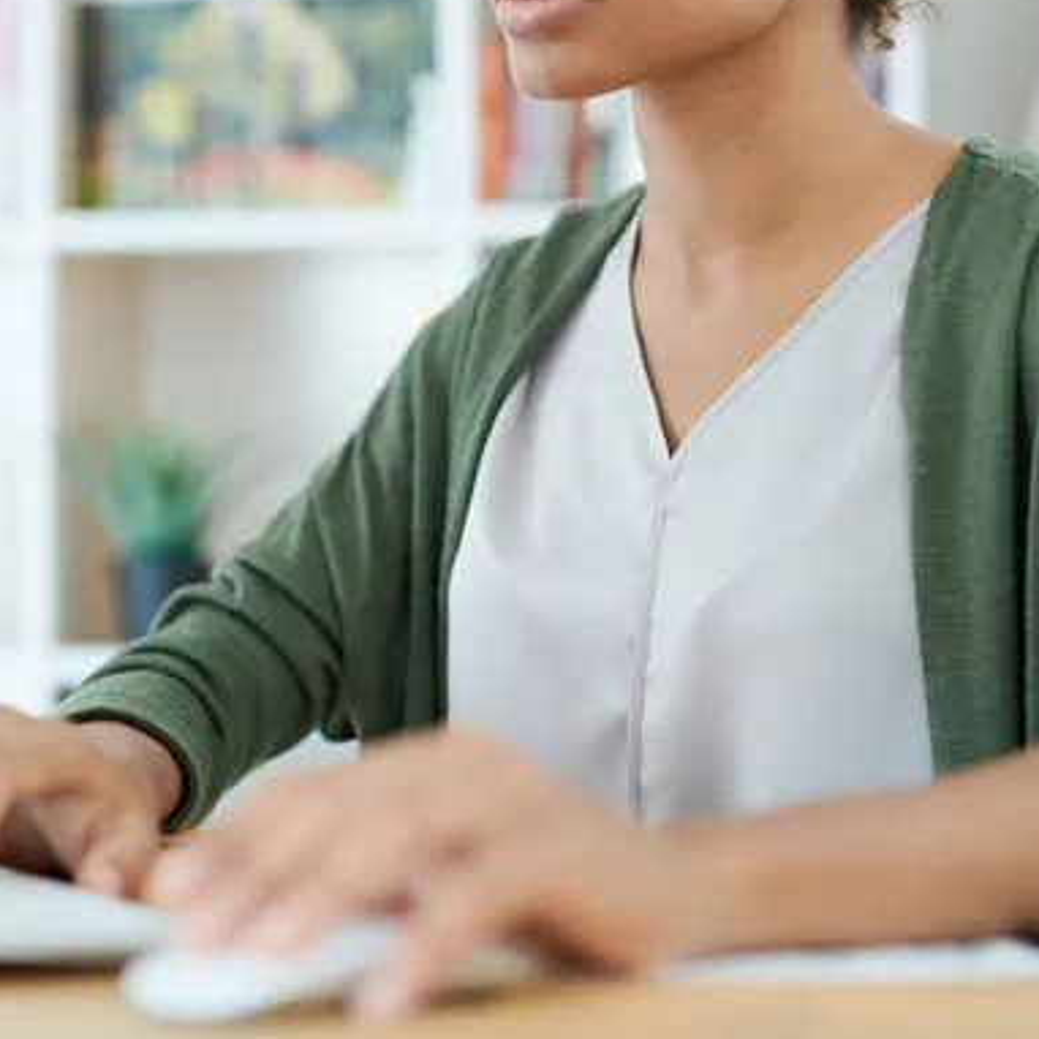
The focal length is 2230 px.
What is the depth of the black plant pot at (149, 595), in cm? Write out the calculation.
Opposite edges: (118, 630), (202, 553)
Real size ≈ 12.3 cm
Apparent size = √((202 − 118)² + (630 − 553)²) = 114 px
Depth = focal length × real size ÷ apparent size = 2230 × 12.3 ÷ 114 = 240.6 cm
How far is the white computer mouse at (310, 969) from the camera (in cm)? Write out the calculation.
Opposite edges: (124, 1000), (530, 951)
Real size ≈ 11.2 cm
Apparent size = √((530 − 124)² + (1000 − 951)²) = 409 px
Depth = focal length × real size ÷ apparent size = 2230 × 11.2 ÷ 409 = 61.1 cm
